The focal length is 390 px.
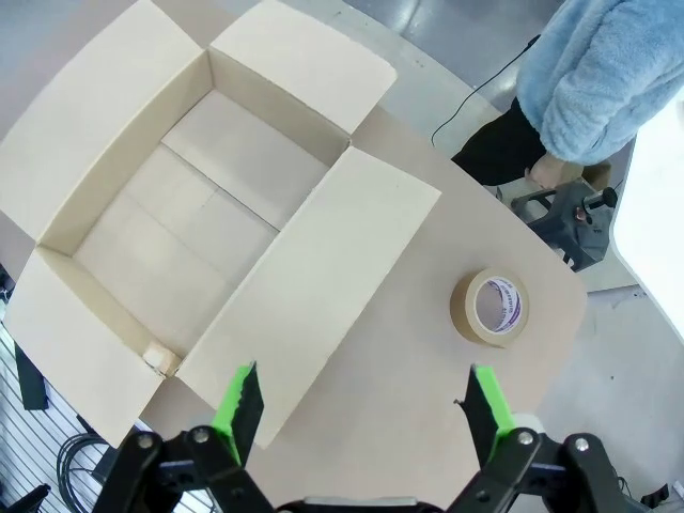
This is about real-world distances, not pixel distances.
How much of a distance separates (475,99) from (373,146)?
141.9 centimetres

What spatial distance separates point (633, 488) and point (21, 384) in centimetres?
293.4

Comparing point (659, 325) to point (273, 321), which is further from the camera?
point (659, 325)

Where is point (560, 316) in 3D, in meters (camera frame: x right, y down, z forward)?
(0.376, 0.088, 0.583)

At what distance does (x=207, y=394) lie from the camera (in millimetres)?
386

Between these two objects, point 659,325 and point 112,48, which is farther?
point 659,325

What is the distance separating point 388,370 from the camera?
52.2 cm

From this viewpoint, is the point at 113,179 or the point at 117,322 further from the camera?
the point at 113,179

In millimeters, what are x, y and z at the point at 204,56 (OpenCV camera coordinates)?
(-194, -295, 455)

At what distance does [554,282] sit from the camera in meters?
0.591

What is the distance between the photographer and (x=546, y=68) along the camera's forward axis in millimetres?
644

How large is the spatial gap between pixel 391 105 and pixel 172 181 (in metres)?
1.324

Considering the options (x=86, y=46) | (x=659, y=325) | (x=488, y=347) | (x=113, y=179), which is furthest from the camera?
(x=659, y=325)

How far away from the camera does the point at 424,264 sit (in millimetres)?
556

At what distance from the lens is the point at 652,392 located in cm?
168.8

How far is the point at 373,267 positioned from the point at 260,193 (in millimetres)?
209

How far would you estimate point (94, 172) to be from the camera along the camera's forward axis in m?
0.410

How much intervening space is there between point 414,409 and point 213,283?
334 millimetres

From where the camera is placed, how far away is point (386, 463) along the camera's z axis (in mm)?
499

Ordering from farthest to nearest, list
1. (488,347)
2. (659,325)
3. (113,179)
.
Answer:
(659,325) → (488,347) → (113,179)

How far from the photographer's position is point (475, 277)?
515 millimetres

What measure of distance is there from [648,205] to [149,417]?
1.087 meters

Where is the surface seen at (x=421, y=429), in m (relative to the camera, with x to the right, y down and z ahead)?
(0.114, 0.238, 0.515)
